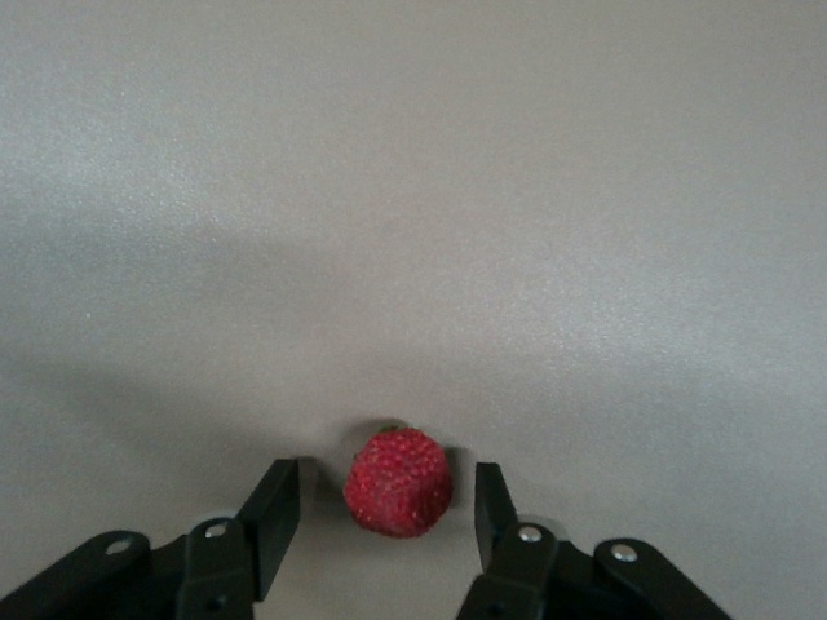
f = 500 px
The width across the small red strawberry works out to 3.1 centimeters.
